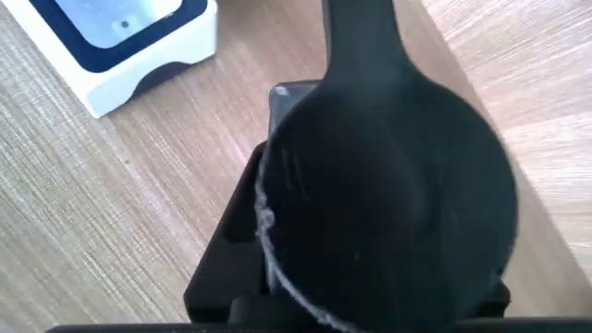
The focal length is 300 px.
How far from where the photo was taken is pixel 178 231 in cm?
23.9

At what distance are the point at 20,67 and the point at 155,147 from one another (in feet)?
0.346

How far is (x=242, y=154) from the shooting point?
261 mm

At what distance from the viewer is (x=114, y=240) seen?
0.223 metres

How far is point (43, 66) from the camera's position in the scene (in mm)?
219

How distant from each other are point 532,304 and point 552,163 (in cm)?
17.7

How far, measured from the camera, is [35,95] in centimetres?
21.5

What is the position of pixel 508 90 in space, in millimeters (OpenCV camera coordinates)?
(222, -78, 312)

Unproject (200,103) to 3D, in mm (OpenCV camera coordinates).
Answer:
(-79, -52, 253)

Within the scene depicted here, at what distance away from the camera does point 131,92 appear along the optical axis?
0.746 ft

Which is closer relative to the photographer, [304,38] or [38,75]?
[38,75]

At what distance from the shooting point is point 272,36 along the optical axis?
282 millimetres

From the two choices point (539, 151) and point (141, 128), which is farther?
point (539, 151)

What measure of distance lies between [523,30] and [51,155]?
40.3 centimetres

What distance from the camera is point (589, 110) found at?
268 millimetres

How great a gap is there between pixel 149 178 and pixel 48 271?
9.0 cm

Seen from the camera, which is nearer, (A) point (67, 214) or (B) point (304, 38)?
(A) point (67, 214)
